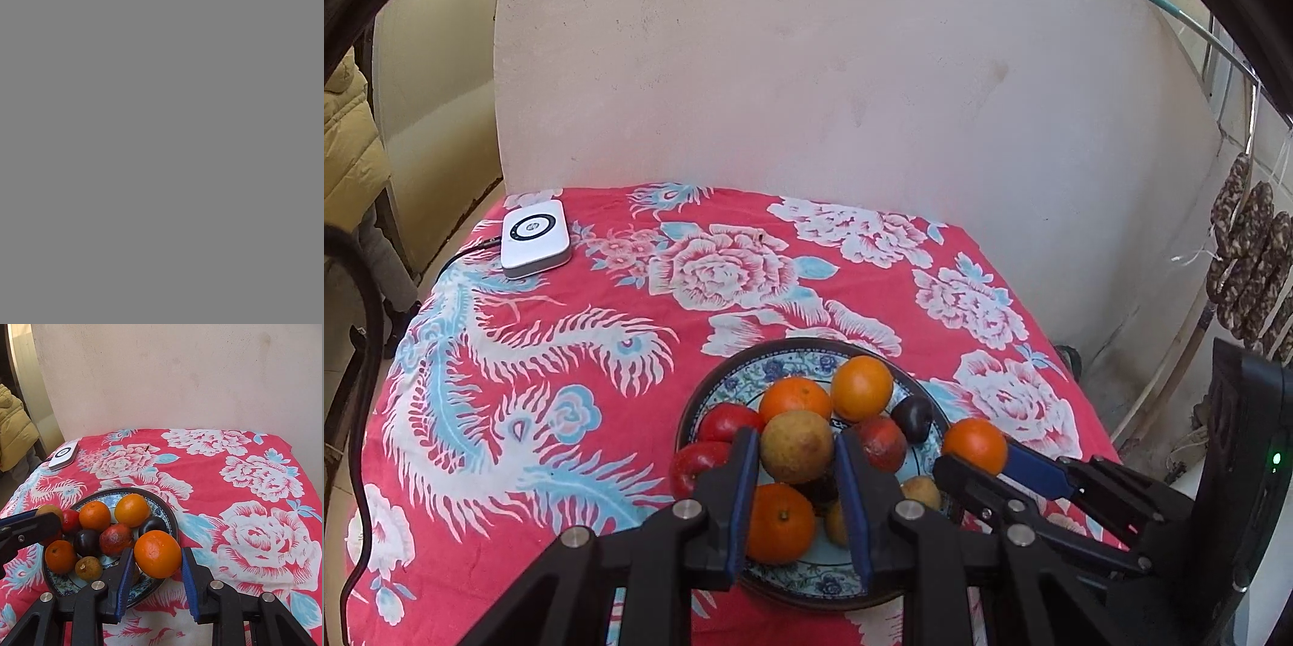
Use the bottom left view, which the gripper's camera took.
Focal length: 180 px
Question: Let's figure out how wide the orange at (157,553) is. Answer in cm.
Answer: 2.9

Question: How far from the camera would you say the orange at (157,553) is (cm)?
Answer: 10.3

